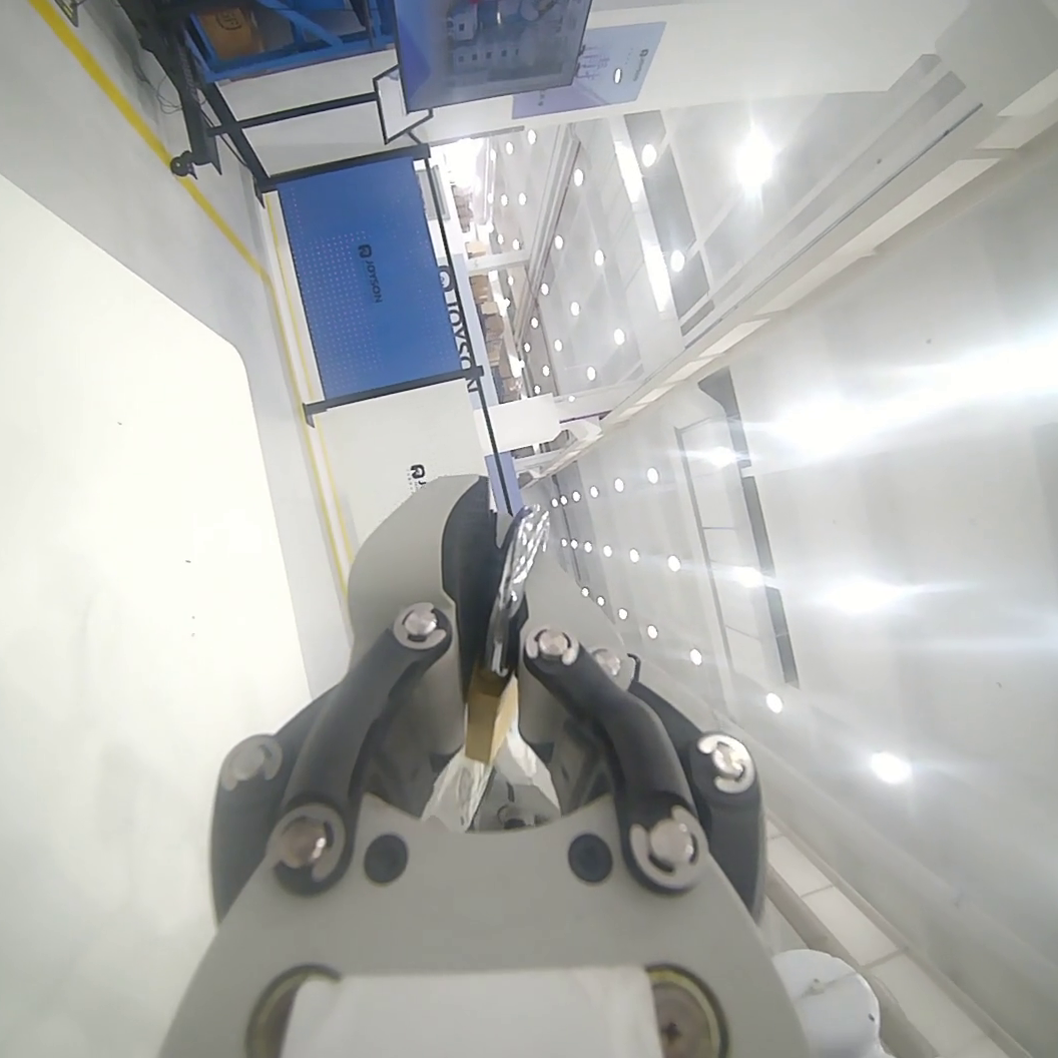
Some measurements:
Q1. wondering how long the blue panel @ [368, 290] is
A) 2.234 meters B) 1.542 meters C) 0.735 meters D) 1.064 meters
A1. B

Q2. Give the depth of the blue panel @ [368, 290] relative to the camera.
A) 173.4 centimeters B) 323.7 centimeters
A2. B

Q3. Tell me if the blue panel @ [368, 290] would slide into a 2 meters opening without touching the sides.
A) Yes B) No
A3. A

